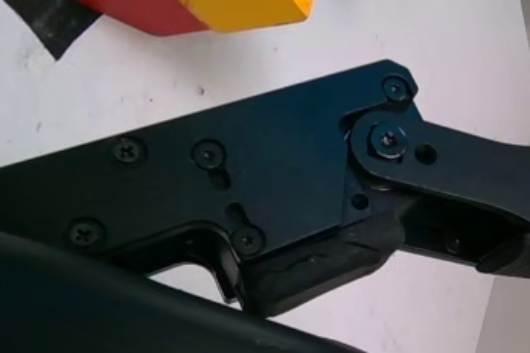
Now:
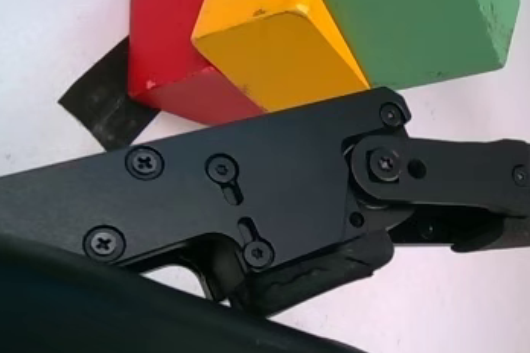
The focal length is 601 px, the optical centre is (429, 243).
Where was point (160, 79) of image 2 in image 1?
out of view
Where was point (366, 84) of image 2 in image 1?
[303, 13]
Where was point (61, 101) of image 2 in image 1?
out of view
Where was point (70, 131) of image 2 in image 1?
[10, 25]
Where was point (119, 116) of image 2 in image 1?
[60, 14]
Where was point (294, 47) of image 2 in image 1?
out of view
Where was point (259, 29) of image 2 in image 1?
out of view
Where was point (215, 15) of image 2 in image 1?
out of view
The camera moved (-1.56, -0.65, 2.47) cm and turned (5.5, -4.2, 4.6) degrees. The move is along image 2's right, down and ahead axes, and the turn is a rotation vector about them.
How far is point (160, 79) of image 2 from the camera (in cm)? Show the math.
Match in image 1: out of view, so can't triangulate
Estimated depth ≈ 22.0 cm
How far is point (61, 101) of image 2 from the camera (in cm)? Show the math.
Match in image 1: out of view, so can't triangulate
Estimated depth ≈ 21.0 cm
